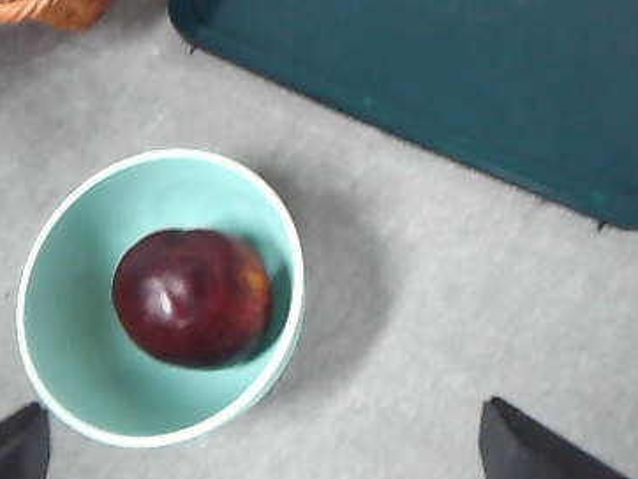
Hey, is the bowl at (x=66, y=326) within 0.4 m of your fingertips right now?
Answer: Yes.
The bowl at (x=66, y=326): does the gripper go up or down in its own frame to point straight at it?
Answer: Down.
